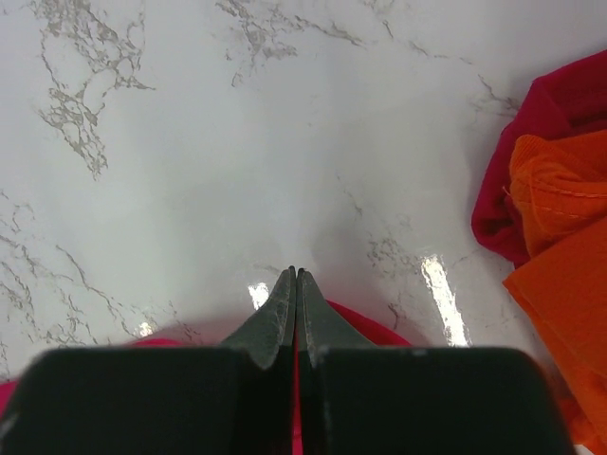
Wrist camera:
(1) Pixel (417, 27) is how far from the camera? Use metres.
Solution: 0.155
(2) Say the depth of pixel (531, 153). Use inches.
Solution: 4.9
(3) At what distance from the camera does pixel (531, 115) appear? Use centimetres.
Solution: 13.6
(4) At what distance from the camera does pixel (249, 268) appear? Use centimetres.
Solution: 18.1
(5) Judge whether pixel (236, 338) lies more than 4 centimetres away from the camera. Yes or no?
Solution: Yes
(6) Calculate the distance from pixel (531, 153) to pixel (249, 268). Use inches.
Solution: 5.0
